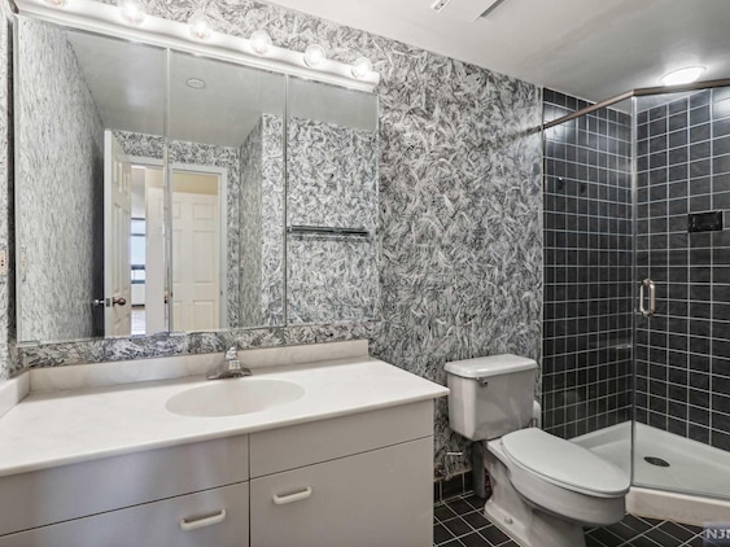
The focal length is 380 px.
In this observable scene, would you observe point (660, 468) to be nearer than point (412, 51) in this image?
No

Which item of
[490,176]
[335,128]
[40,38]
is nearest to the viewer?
[40,38]

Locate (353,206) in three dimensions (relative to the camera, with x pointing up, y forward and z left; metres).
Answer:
(0.29, 1.66, 0.05)

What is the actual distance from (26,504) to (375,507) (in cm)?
84

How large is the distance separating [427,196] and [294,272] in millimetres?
757

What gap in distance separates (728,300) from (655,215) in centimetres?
62

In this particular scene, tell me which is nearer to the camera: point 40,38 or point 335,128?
point 40,38

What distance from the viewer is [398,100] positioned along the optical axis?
1785mm

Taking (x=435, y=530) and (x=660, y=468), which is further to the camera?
(x=660, y=468)

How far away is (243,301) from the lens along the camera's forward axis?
4.75 ft

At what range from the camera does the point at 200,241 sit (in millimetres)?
1362

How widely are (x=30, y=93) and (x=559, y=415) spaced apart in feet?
9.42

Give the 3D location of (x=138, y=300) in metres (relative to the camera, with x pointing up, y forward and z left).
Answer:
(-0.09, 1.28, 0.78)

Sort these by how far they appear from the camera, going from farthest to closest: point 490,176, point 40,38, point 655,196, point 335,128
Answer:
1. point 655,196
2. point 490,176
3. point 335,128
4. point 40,38

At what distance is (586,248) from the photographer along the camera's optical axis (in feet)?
7.76

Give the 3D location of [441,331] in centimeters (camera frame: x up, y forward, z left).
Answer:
(-28, 192, -37)

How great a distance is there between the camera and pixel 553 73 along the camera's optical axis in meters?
2.10

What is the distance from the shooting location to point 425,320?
1.88 metres

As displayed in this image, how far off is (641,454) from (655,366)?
582mm

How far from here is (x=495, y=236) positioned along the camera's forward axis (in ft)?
6.83

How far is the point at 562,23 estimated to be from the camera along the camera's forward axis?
1.68 meters

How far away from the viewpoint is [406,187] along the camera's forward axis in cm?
181

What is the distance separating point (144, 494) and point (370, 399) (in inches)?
23.4
